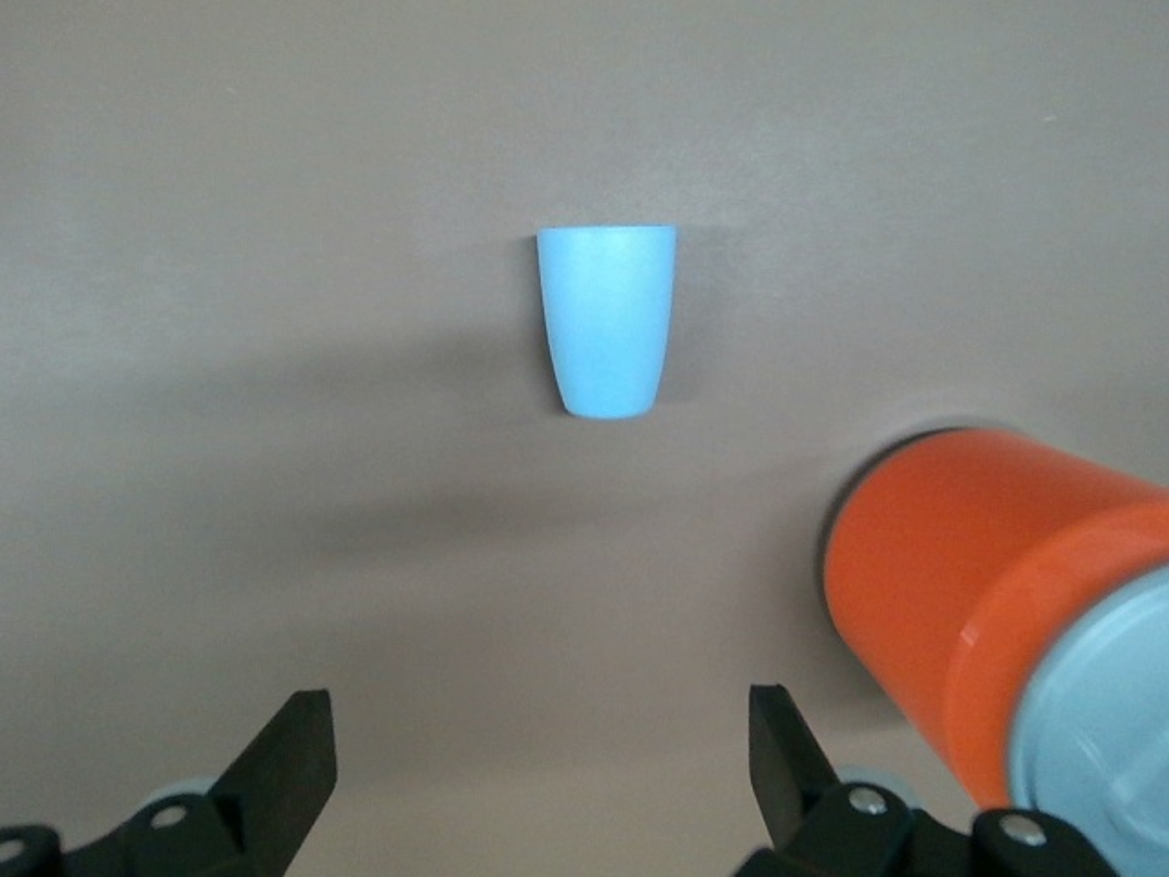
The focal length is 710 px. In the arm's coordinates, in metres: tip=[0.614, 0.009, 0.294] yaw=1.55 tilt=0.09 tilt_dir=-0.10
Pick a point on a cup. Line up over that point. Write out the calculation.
Cup: pixel (607, 274)
Going straight down, the gripper lands at: (571, 438)
Error right in the image ≈ 0.022 m
Error up in the image ≈ 0.101 m
Image right, in the arm's axes = (cos(yaw), sin(yaw)) = (cos(1.55), sin(1.55)) = (0.021, 1.000)
Image up, in the arm's axes = (-sin(yaw), cos(yaw)) = (-1.000, 0.021)
Move = error right * image right + error up * image up = 0.022 * (0.021, 1.000) + 0.101 * (-1.000, 0.021) = (-0.101, 0.024) m
New position = tip + move = (0.614, 0.009) + (-0.101, 0.024) = (0.513, 0.033) m
Length of the move = sqrt((-0.101)^2 + 0.024^2) = 0.104 m
Lined up before the move (within 0.02 m)? 0.104 >= 0.02, so no
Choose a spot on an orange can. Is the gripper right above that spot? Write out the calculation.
Orange can: pixel (976, 539)
Going straight down, the gripper lands at: (571, 438)
Error right in the image ≈ 0.200 m
Error up in the image ≈ -0.027 m
Image right, in the arm's axes = (cos(yaw), sin(yaw)) = (cos(1.55), sin(1.55)) = (0.021, 1.000)
Image up, in the arm's axes = (-sin(yaw), cos(yaw)) = (-1.000, 0.021)
Move = error right * image right + error up * image up = 0.200 * (0.021, 1.000) + (-0.027) * (-1.000, 0.021) = (0.031, 0.199) m
New position = tip + move = (0.614, 0.009) + (0.031, 0.199) = (0.645, 0.208) m
Length of the move = sqrt(0.031^2 + 0.199^2) = 0.201 m
Lined up (within 0.02 m)? 0.201 >= 0.02, so no
